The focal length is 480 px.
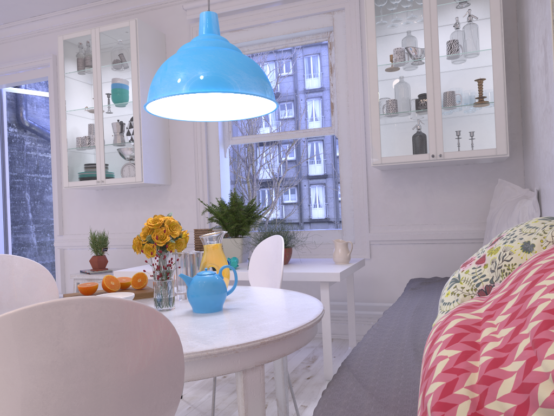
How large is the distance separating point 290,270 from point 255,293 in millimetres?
851

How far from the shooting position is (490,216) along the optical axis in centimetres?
309

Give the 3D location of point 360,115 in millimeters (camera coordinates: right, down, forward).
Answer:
(618, -690, 3570)

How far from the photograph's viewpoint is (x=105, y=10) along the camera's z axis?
14.4 ft

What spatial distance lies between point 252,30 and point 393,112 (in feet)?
4.95

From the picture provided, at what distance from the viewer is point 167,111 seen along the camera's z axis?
220 centimetres

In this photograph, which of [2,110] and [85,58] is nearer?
[85,58]

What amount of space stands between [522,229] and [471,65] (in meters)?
1.81

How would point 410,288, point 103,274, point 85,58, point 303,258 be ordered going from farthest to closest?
point 85,58 → point 103,274 → point 303,258 → point 410,288

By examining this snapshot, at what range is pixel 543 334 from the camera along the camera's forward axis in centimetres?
76

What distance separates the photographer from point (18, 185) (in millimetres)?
5269

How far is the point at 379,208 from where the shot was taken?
3.53 m

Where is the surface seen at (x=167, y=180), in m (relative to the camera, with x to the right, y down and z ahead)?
(-0.94, -0.24, 4.12)

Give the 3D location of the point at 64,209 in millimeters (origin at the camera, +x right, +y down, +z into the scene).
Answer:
(-2037, 18, 4591)

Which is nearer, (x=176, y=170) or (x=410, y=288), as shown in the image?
(x=410, y=288)

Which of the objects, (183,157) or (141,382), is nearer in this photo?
(141,382)

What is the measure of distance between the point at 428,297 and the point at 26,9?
433 centimetres

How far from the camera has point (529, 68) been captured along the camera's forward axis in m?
2.77

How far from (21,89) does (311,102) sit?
11.4ft

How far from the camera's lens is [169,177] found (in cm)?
414

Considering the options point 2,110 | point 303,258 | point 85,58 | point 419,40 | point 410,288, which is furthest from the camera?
point 2,110

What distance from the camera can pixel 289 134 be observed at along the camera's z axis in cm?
392

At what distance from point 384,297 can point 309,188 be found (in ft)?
12.5
